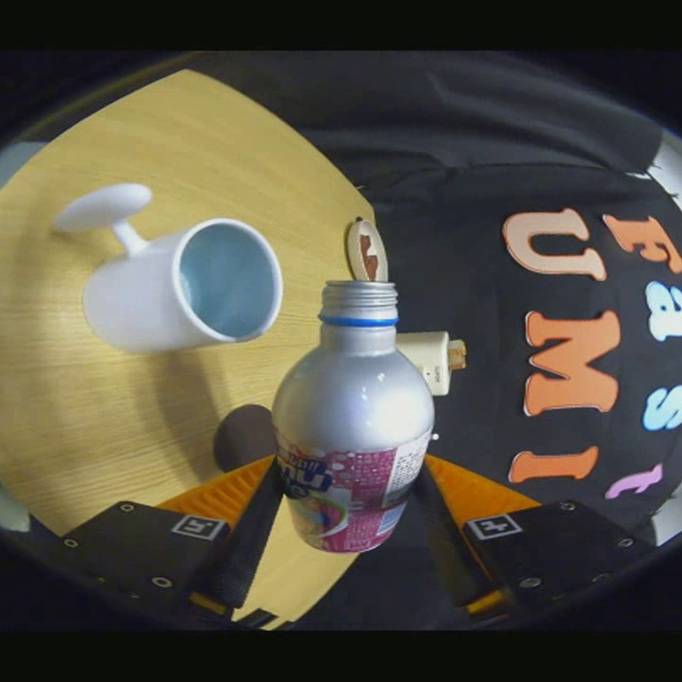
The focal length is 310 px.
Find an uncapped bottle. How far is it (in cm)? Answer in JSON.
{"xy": [352, 416], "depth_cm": 9.3}
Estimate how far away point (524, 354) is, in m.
0.712
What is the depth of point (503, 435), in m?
0.728
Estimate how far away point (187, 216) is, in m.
0.202
